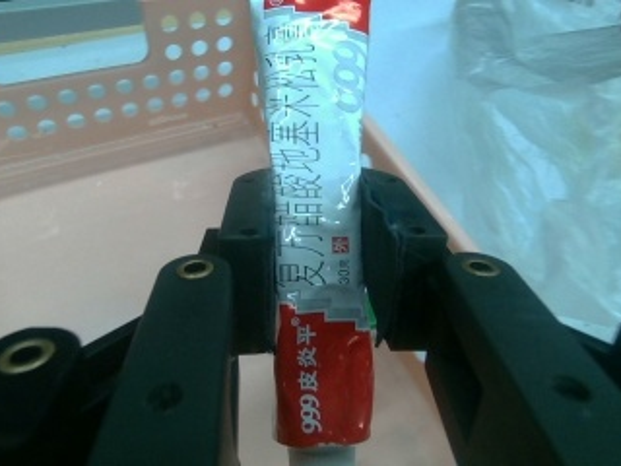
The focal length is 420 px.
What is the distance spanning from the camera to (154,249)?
0.720ft

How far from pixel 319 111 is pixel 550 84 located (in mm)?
345

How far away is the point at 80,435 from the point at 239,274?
1.45 inches

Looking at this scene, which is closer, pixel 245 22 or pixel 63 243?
pixel 63 243

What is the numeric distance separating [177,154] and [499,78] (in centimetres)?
26.6

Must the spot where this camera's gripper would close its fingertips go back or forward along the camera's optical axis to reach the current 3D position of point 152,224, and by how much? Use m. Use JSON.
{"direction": "forward", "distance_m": 0.120}

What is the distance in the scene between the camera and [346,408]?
0.290 feet

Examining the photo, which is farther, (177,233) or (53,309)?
(177,233)

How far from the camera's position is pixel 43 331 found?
0.064 meters

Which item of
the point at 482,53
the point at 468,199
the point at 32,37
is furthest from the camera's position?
the point at 482,53

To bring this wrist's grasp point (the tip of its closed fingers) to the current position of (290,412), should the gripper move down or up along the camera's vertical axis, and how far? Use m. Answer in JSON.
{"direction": "down", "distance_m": 0.042}

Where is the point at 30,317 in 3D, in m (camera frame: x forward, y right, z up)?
(0.189, -0.131, -0.039)

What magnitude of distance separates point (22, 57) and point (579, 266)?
1.070 ft

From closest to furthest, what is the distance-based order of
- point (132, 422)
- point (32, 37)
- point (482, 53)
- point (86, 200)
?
1. point (132, 422)
2. point (32, 37)
3. point (86, 200)
4. point (482, 53)

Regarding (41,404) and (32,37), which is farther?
(32,37)

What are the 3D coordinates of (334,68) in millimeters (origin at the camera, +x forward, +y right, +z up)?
(96, 5, 37)

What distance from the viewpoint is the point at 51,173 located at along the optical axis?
0.764 feet

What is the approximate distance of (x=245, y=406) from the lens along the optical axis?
0.607ft

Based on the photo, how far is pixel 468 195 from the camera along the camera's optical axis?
27.5 cm

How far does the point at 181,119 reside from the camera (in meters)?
0.263

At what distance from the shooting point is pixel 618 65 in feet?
1.287

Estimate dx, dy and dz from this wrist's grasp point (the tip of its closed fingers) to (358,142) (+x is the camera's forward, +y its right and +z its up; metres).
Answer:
(-0.012, 0.010, 0.016)

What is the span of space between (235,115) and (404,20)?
0.202 meters

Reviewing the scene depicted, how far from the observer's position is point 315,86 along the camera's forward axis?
3.73 inches

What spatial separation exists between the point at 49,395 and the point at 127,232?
0.183m

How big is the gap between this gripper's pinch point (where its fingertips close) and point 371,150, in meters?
0.081

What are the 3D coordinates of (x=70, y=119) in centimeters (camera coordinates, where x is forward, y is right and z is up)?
(22.9, -13.4, 6.3)
